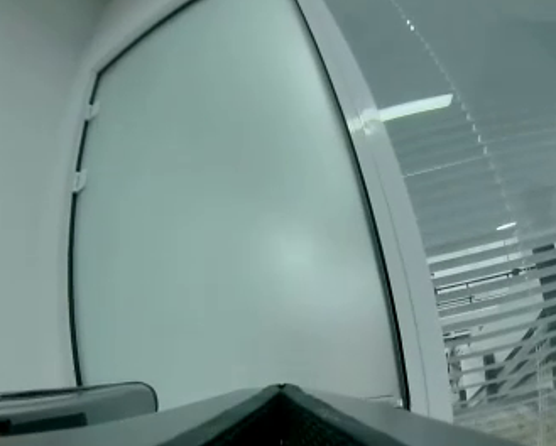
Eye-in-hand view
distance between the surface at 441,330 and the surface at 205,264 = 407 mm
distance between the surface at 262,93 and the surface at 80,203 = 706 mm
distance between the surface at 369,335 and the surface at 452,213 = 210 mm
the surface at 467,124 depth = 332 mm
